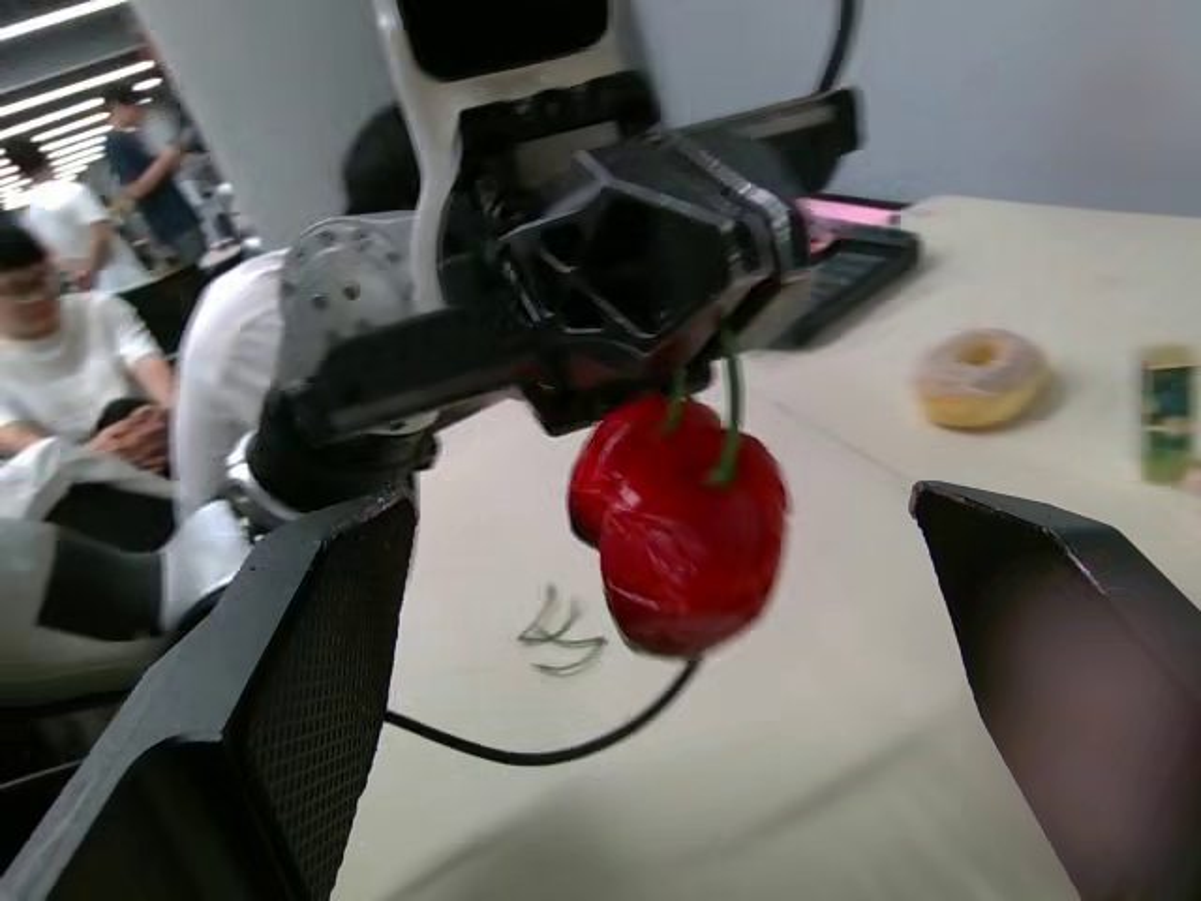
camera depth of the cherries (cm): 9.4
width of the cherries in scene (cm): 2.7
